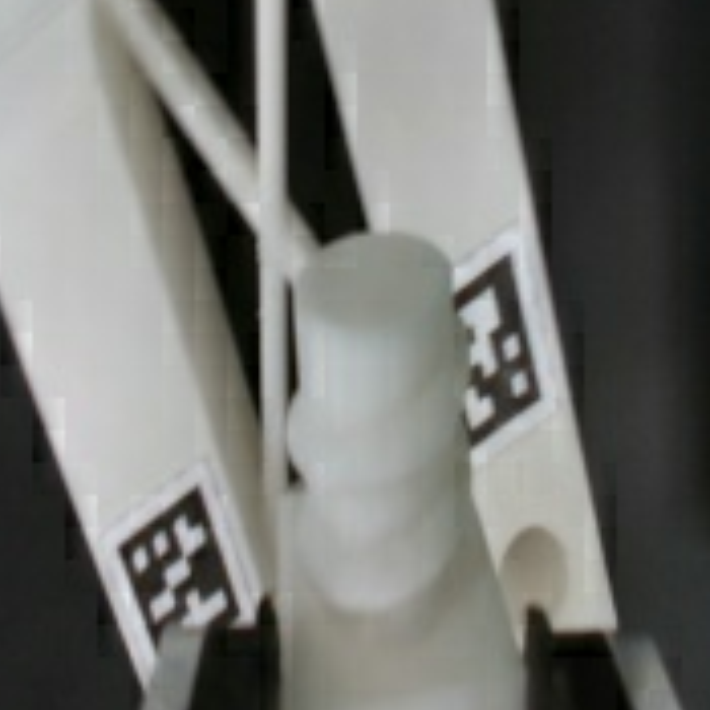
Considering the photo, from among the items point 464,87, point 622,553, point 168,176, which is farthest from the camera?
point 622,553

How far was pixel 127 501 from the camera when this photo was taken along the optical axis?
0.138 m

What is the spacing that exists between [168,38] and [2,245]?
40 millimetres

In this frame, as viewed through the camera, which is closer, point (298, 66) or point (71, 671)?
point (298, 66)

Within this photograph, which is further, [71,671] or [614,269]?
[71,671]

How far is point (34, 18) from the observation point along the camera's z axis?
121 mm

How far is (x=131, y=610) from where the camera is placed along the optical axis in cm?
14.3

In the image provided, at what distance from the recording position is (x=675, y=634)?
0.183m

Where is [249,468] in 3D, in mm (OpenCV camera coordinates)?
(-25, 15, 152)

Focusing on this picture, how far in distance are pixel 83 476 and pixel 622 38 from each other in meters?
0.134

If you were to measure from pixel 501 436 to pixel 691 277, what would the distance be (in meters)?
0.064

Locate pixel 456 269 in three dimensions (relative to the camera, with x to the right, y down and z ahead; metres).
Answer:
(0.021, -0.010, 0.130)

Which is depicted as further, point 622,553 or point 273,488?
point 622,553

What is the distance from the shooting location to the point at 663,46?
15.2 cm

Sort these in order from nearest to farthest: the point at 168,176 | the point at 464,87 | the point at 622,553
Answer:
the point at 464,87
the point at 168,176
the point at 622,553

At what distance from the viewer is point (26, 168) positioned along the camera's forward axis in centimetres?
12.5

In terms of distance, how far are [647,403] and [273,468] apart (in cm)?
9.9

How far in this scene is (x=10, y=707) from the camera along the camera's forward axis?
0.184m

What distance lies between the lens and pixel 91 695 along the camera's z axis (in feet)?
0.604

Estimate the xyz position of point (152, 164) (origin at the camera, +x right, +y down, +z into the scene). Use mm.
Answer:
(-44, -23, 138)

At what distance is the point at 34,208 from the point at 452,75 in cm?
8.3

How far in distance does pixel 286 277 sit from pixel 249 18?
0.037 meters

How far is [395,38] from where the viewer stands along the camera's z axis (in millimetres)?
121
